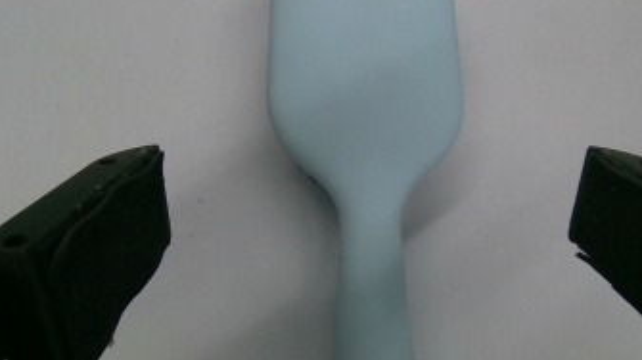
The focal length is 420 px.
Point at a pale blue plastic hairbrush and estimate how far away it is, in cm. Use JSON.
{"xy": [365, 98], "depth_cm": 14.3}
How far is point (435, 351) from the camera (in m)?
0.150
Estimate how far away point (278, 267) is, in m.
0.157
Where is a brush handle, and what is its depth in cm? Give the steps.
Position in the image: (374, 347)
Edge pixels: (338, 298), (405, 298)
Size in pixels = 405 - 338 = 67 px
Actual size: about 2.1 cm
Depth = focal length * actual size / size in pixels = 420 * 2.1 / 67 = 13.2 cm
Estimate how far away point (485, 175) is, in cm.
17.8
